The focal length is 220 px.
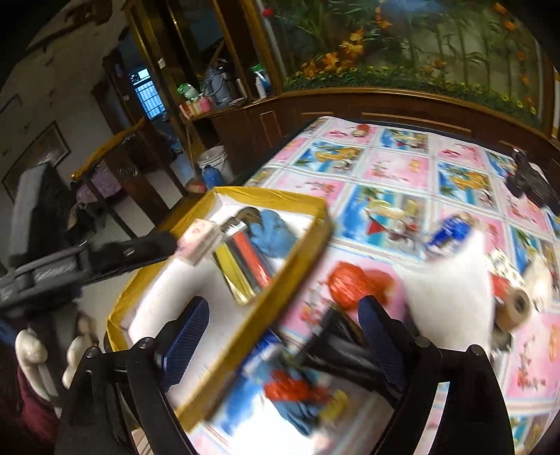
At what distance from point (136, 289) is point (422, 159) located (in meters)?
0.598

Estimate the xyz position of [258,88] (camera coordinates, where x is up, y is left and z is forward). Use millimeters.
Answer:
(1062, 183, 1222)

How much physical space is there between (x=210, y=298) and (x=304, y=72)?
138.6 cm

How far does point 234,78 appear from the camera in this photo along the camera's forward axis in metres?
1.275

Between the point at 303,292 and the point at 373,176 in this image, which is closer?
the point at 303,292

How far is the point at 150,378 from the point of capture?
51 millimetres

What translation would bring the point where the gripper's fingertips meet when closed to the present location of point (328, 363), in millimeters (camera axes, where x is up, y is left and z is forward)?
(-76, -40, 51)

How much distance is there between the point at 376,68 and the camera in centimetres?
85.1

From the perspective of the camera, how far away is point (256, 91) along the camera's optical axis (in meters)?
1.290

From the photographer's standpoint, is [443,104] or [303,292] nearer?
[303,292]

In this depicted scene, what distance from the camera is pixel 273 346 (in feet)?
0.710

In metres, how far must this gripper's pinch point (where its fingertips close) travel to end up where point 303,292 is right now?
0.132

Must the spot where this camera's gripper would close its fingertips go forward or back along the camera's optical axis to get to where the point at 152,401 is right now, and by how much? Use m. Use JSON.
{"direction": "back", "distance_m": 0.087}

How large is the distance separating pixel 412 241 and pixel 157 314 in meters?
0.379

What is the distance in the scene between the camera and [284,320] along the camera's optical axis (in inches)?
9.50

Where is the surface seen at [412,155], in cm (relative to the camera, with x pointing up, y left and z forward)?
(19.0, -27.5, 38.8)

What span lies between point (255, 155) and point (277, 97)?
1.633ft

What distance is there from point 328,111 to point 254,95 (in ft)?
1.833

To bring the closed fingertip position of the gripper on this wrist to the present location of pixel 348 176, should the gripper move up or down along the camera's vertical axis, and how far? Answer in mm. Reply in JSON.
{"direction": "up", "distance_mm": 159}

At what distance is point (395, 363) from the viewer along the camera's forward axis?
0.228 feet

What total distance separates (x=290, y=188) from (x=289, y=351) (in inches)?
11.19

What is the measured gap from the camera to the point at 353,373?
171 mm

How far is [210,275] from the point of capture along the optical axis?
0.991ft

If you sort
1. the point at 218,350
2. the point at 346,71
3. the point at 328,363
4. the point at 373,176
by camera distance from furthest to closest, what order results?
the point at 346,71 > the point at 373,176 > the point at 218,350 > the point at 328,363

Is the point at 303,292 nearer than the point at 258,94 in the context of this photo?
Yes

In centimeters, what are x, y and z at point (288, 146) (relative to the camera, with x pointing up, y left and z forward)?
(24.4, -0.9, 51.8)

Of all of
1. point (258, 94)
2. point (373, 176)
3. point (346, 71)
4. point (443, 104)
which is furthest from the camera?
point (258, 94)
